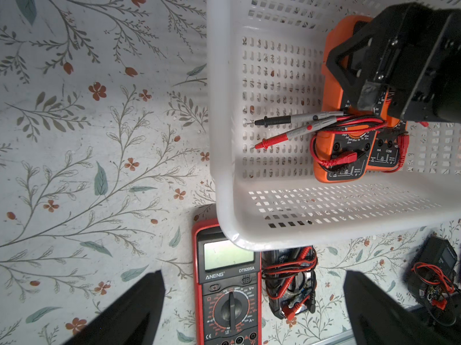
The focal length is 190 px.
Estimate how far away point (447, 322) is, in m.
0.39
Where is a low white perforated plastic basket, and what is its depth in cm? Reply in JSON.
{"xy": [277, 209], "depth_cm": 21.9}
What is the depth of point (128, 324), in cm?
7.3
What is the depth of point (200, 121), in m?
0.24
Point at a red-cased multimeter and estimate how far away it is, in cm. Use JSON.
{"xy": [227, 266], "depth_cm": 24.1}
